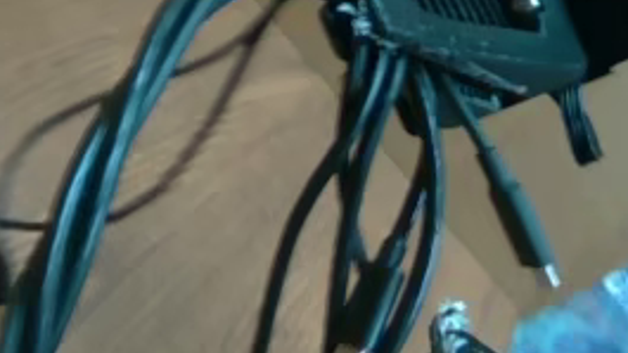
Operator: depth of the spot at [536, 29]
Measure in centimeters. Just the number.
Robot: 22.7
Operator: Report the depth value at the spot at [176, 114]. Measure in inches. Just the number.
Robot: 29.4
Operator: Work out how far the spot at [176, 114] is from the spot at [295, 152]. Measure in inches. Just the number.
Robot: 6.7
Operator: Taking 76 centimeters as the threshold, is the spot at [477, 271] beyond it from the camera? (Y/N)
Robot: Y
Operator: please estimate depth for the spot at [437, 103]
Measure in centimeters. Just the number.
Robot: 22.5
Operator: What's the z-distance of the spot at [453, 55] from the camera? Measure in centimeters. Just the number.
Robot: 20.5
